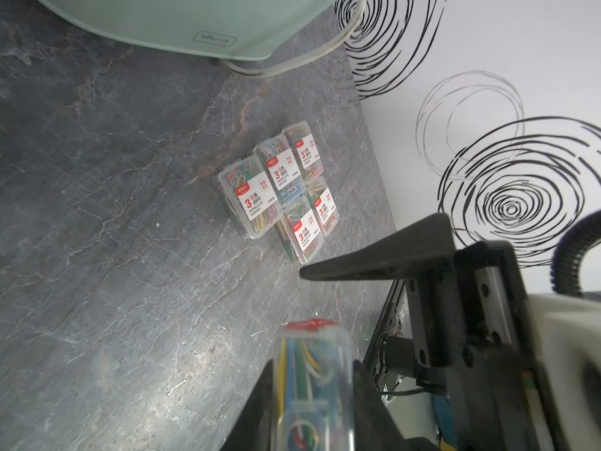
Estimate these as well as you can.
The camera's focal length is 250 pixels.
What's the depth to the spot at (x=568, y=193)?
About 0.467 metres
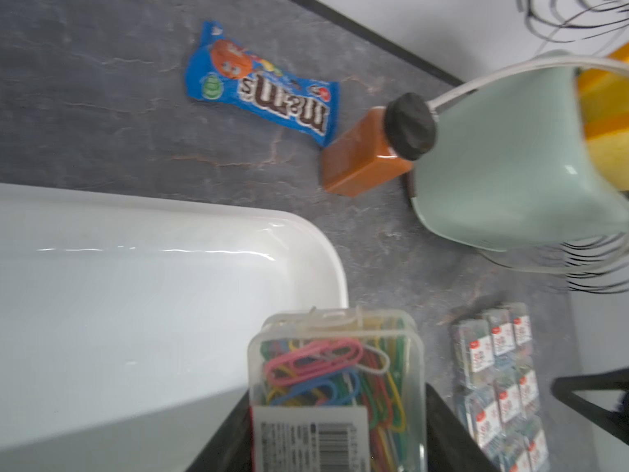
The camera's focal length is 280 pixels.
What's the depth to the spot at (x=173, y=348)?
About 0.192 metres
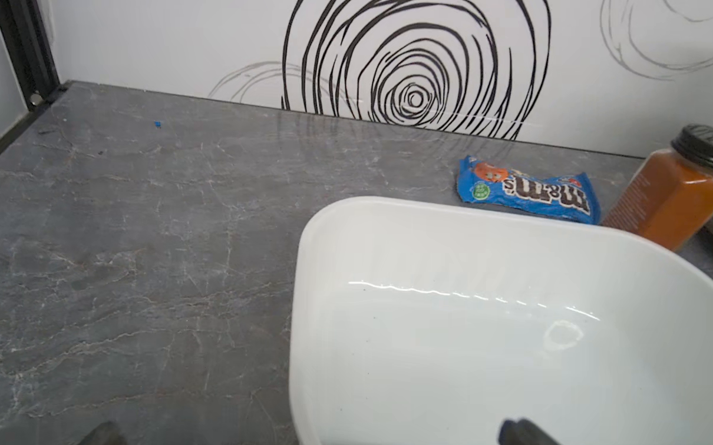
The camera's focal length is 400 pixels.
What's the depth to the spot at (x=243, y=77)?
About 0.458 metres
